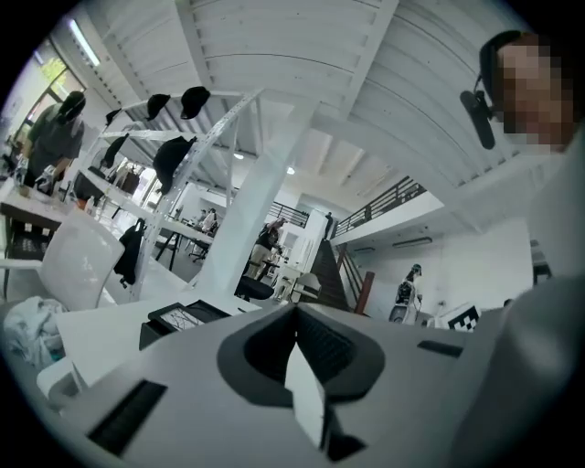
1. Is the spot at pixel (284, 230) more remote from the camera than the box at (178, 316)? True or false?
true
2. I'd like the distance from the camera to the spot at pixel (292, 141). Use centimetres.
104.2 cm
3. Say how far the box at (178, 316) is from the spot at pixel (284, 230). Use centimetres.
593.6 cm
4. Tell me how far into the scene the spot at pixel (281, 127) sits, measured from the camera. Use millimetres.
1068 mm
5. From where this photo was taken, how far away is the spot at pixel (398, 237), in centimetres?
324.0 cm
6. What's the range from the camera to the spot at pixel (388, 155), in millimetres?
1291 mm
